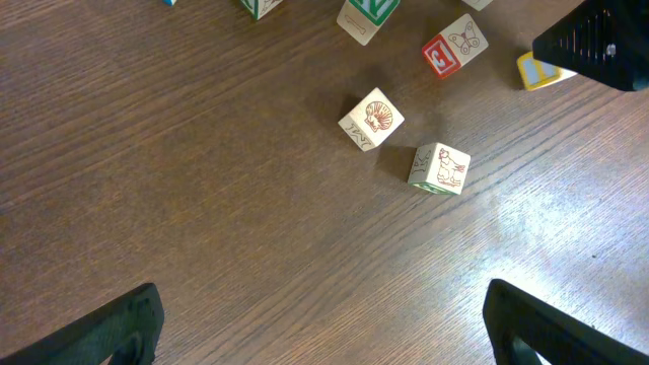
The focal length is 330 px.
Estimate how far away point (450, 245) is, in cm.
26.6
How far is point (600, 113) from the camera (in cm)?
30.5
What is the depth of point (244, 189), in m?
0.24
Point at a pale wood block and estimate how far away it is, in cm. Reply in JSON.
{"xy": [440, 163], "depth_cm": 23.4}
